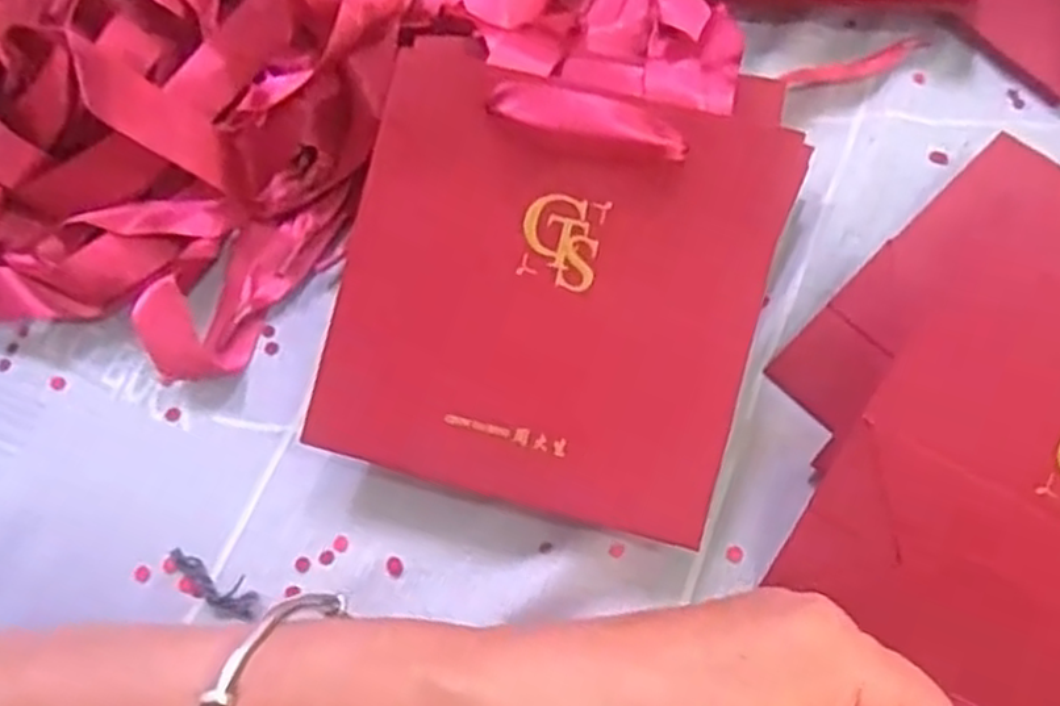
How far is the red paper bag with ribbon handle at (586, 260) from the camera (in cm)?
30.2
